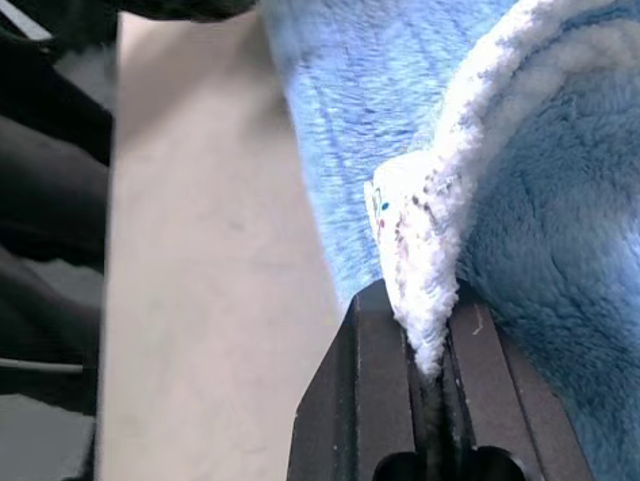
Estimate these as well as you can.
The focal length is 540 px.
Estimate, in the real 3D scene, the distance from the spot at [399, 362] to the spot at [490, 350]. Report lengths in cm. Digits only.
1.2

how far is it the spot at [579, 226] to the spot at [596, 445]
Report lengths in cm. Digits only.
3.6

Judge whether the spot at [490, 350] lies more than 3 centimeters away from the camera.
yes

Find the depth of the spot at [596, 445]. Report lengths in cm. Digits only.
8.1

How much distance separates the camera from the spot at [206, 407]? Report lengths in cm. Digits only.
17.5

